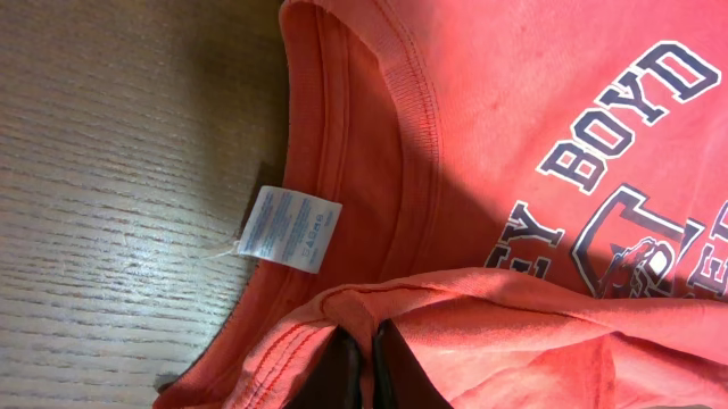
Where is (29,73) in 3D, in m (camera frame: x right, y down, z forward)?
(-0.110, -0.043, 0.119)

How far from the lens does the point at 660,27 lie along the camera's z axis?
180 mm

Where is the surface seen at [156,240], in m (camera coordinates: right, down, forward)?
(-0.082, 0.014, 0.143)

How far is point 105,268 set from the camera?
0.139 m

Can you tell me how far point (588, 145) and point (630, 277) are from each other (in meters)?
0.107

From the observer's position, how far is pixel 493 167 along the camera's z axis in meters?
0.184

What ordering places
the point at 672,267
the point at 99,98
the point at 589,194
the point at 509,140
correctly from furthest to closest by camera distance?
the point at 672,267, the point at 589,194, the point at 509,140, the point at 99,98

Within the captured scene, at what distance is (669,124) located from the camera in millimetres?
204

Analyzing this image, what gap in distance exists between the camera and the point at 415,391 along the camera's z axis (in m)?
0.058

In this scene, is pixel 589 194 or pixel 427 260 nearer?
pixel 427 260

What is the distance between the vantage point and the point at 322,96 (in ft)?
0.489

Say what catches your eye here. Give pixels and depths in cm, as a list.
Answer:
- white label (289,227): 15.2 cm

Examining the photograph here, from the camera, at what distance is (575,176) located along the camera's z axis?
0.203 m

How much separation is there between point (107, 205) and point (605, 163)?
9.50 inches

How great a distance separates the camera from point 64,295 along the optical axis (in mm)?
138

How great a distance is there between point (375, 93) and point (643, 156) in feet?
0.544

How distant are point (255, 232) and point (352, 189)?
0.045 meters

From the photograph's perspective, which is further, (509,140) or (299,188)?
(509,140)
